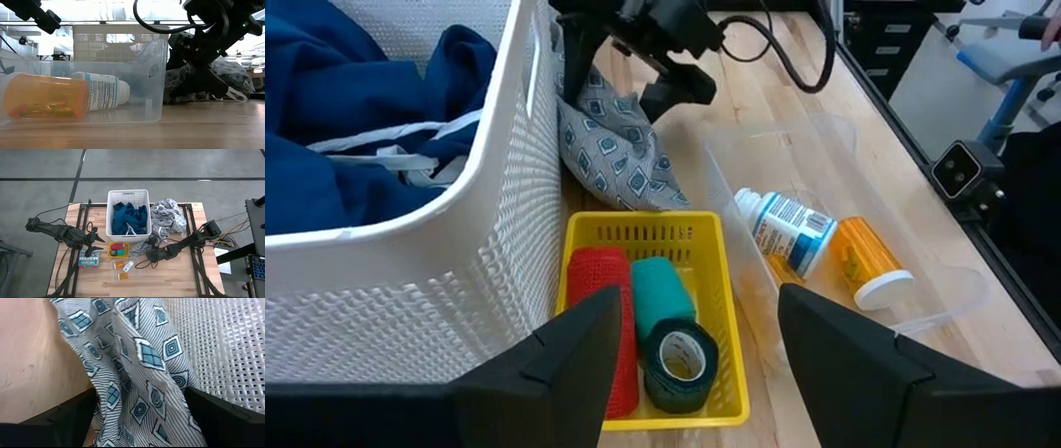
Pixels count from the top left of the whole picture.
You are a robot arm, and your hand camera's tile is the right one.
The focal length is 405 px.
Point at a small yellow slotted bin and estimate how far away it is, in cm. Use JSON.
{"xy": [644, 230], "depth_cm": 32.0}
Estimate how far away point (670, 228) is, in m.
0.32
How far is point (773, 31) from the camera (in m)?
0.65
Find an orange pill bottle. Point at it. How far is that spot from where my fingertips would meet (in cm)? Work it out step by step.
Where the fingertips would meet: pixel (703, 299), depth: about 11.0 cm
Orange pill bottle: pixel (871, 259), depth: about 32.4 cm
Ahead = object depth - fingertip depth = 32.4 - 11.0 = 21.4 cm
Right of the fingertips: about 15.5 cm
Down from the fingertips: about 0.5 cm
Straight-line distance = sqrt(ahead^2 + right^2 + down^2) = sqrt(21.4^2 + 15.5^2 + 0.5^2) = 26.4 cm
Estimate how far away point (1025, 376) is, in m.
0.31
